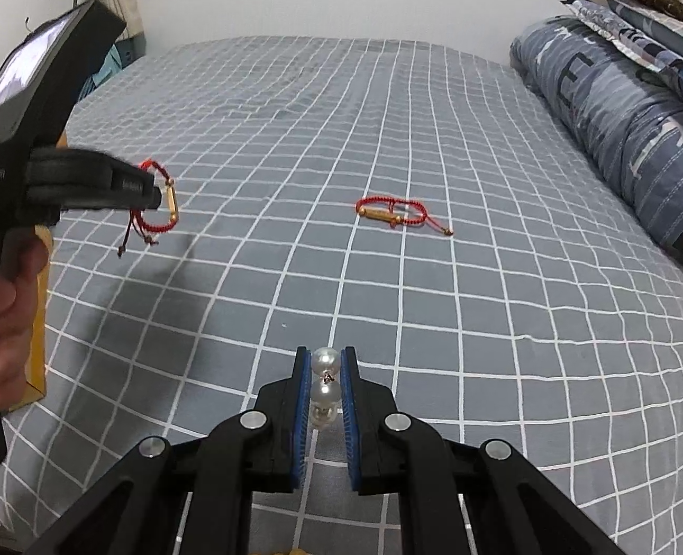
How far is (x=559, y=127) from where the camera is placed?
643mm

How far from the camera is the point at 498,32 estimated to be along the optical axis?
0.768m

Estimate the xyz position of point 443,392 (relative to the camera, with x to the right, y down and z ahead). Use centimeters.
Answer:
(7.2, 8.1, 21.3)

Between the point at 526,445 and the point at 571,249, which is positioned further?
the point at 571,249

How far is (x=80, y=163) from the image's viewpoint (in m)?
0.085

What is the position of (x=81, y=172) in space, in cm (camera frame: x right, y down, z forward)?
(-9.4, -3.8, 8.6)

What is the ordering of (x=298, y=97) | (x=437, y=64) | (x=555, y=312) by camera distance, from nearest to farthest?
(x=555, y=312) → (x=298, y=97) → (x=437, y=64)

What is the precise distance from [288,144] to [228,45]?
0.781m

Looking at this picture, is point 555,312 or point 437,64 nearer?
point 555,312

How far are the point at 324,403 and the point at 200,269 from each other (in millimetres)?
210

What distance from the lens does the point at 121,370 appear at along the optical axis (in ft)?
0.675

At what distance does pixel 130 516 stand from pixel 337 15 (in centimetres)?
121.6

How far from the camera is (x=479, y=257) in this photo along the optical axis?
305mm

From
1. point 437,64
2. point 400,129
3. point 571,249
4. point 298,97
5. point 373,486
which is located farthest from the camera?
point 437,64

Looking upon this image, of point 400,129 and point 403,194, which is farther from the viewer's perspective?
point 400,129

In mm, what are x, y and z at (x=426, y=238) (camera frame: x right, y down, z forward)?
(85, -39, 318)

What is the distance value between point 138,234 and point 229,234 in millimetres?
109

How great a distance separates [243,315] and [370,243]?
0.137 m

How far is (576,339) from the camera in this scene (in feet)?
0.789

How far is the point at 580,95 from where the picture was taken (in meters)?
0.496

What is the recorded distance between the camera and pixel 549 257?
1.023 feet

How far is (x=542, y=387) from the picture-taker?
0.700ft

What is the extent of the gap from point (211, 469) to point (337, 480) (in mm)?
146
